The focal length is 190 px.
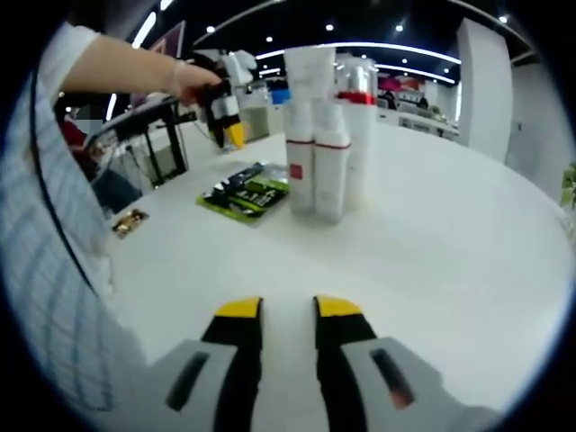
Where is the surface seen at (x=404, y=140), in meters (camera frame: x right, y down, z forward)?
(0.394, -0.253, 0.522)

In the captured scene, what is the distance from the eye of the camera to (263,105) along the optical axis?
2.712 metres

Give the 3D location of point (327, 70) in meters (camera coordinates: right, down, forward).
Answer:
(0.039, -0.149, 0.150)

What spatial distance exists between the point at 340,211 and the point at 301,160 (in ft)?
0.204

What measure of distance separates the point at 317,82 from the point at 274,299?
208mm

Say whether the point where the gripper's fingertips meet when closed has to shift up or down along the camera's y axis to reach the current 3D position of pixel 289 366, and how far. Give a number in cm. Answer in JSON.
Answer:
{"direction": "down", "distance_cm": 3.5}

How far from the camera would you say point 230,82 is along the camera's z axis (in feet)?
0.848

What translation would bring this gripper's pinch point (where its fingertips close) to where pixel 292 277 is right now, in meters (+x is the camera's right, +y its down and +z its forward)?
(-0.008, -0.006, 0.015)

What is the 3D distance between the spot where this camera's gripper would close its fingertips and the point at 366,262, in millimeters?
60

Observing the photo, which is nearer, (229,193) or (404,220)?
(404,220)

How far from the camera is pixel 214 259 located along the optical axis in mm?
160

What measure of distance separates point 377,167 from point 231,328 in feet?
1.095

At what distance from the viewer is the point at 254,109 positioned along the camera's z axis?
296.8cm

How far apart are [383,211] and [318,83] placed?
0.536ft

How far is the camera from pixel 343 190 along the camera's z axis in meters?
0.170

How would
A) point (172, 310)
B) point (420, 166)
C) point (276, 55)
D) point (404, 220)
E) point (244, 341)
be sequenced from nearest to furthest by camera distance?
point (244, 341)
point (172, 310)
point (404, 220)
point (420, 166)
point (276, 55)

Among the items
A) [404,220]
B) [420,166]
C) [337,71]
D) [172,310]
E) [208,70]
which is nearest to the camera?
[172,310]

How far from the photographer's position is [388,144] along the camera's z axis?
0.463 metres

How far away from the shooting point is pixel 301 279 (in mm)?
140

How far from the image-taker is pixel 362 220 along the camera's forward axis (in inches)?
7.59

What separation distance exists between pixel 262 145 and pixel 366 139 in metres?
0.362

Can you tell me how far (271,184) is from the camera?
26.6 cm

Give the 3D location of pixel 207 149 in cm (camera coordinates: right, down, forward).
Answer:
(-88.7, -70.5, 182.3)

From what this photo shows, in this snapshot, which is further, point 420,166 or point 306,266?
point 420,166

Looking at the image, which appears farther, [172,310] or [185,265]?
[185,265]

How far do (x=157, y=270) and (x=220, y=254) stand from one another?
0.230 ft

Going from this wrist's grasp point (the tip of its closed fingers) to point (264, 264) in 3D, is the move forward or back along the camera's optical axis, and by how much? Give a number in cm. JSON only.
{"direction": "forward", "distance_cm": 2.7}
